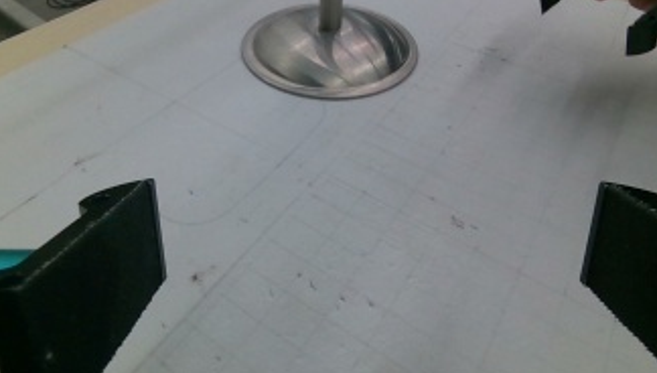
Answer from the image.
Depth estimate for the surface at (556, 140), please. 12 in
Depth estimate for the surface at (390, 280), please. 9 in
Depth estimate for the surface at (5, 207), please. 10 in
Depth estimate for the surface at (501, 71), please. 14 in
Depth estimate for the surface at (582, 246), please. 10 in
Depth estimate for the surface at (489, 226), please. 10 in
